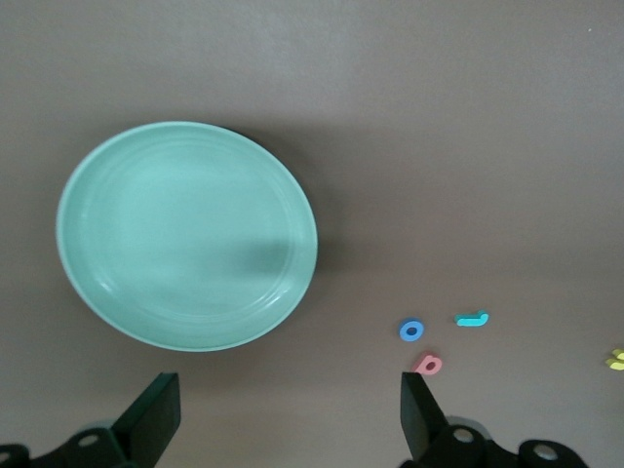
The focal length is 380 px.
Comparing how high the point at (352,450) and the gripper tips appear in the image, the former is lower.
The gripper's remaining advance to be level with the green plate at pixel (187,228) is 156mm.
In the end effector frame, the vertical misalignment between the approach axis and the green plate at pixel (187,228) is 57mm up.
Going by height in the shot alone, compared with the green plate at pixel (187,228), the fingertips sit lower.
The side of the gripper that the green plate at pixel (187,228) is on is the left.
